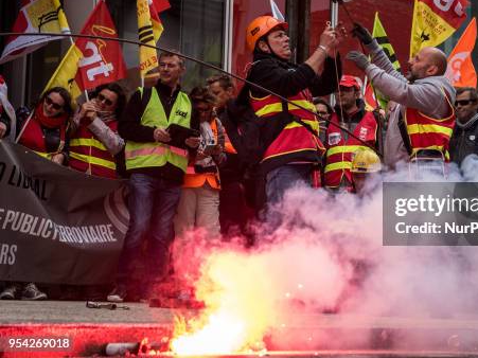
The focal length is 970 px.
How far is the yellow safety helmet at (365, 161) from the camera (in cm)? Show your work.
Opposite edges: (352, 162), (381, 162)
Real size ≈ 19.7 cm
Size in pixels = 381 - 352 = 29 px
Distance = focal length * real size / size in pixels = 970 * 19.7 / 29 = 658.9 cm
